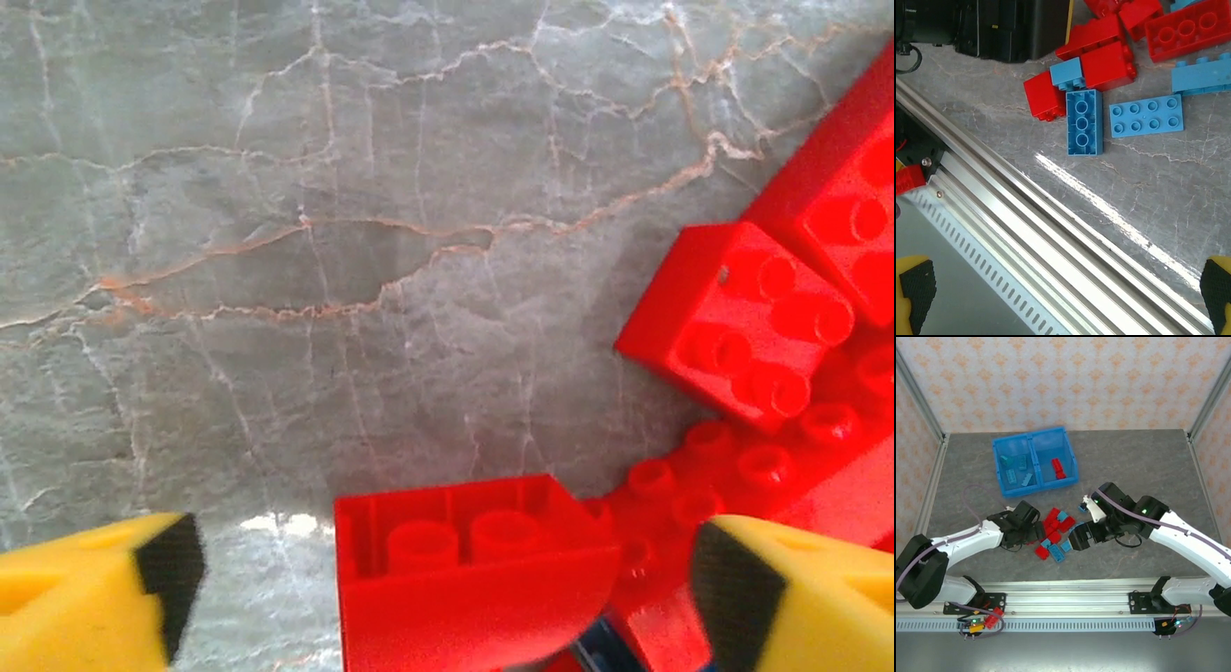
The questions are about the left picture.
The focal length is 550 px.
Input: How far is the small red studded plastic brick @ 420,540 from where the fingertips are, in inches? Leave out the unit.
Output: 0.2
